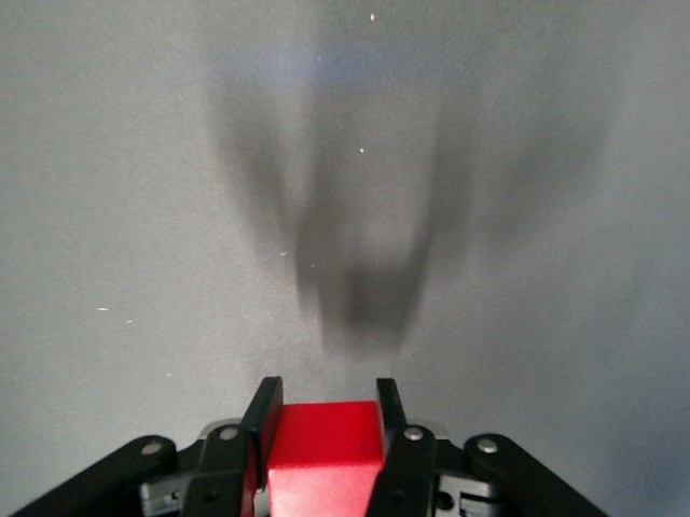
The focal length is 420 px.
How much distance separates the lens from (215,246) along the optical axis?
0.569ft

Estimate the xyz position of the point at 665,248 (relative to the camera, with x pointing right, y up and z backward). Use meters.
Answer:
(0.133, 0.005, -0.173)

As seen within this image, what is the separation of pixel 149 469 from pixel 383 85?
0.136 meters

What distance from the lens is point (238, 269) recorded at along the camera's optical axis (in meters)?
0.178

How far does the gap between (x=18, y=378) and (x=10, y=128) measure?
12.4 cm

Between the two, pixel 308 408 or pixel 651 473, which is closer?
pixel 308 408

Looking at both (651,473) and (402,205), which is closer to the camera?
(402,205)

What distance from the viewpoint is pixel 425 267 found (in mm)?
178

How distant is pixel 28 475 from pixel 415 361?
226 millimetres

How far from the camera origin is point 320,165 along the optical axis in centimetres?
15.9

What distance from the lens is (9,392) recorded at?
20.7 centimetres

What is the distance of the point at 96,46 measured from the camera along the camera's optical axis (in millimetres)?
141

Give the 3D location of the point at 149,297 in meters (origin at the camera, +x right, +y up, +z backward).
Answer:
(-0.088, -0.017, -0.184)

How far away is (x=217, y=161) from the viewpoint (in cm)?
15.8

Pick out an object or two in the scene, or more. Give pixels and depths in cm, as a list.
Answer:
- red cube [323,447]: 13.0 cm

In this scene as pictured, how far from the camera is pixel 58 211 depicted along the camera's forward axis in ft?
0.546

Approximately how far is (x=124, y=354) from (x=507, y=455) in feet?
0.570

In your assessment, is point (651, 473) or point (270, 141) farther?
point (651, 473)
